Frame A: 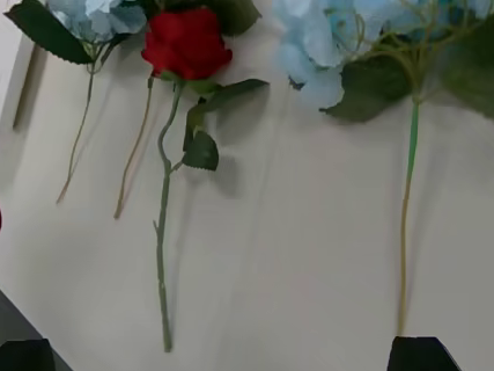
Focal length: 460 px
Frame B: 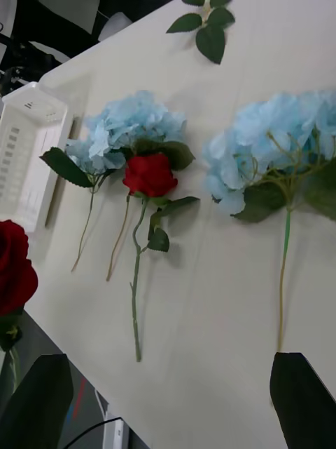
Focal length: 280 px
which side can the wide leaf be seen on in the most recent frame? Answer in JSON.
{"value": "left"}

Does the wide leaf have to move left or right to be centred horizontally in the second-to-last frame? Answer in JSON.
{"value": "right"}

